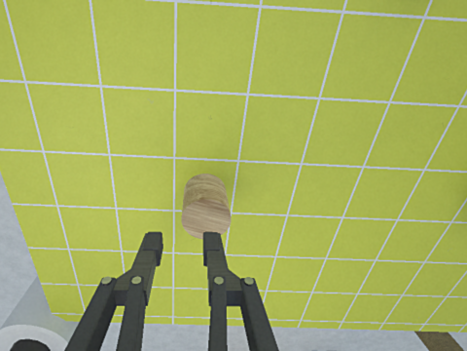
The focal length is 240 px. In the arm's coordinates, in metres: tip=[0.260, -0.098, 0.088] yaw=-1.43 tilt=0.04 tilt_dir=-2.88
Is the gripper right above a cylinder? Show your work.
Cylinder: pixel (205, 206)
Going straight down, the gripper lands at: (184, 218)
Offset right in the image: about 0.016 m
Offset up in the image: about 0.011 m
Image right, in the arm's axes = (cos(yaw), sin(yaw)) = (cos(-1.43), sin(-1.43)) = (0.140, -0.990)
Image up, in the arm's axes = (-sin(yaw), cos(yaw)) = (0.990, 0.140)
Move = offset right * image right + offset up * image up = 0.016 * (0.140, -0.990) + 0.011 * (0.990, 0.140) = (0.013, -0.014) m
New position = tip + move = (0.260, -0.098) + (0.013, -0.014) = (0.273, -0.112) m
Distance to move = sqrt(0.013^2 + (-0.014)^2) = 0.019 m
Lined up (within 0.02 m)? 0.019 < 0.02, so yes
